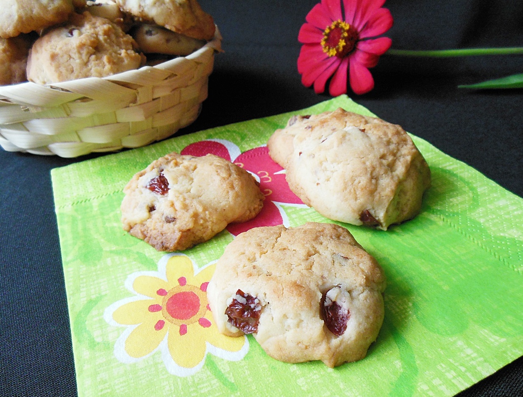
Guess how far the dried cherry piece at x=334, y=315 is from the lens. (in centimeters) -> ~21.4 cm.
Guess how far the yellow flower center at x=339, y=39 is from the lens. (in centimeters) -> ~35.0 cm.
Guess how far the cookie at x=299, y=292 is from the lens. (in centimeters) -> ~21.2 cm.
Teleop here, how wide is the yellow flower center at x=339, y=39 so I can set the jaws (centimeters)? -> ~2.0 cm.
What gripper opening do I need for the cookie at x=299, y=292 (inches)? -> ~2.4 in.
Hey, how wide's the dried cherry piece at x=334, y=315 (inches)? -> ~0.4 in.
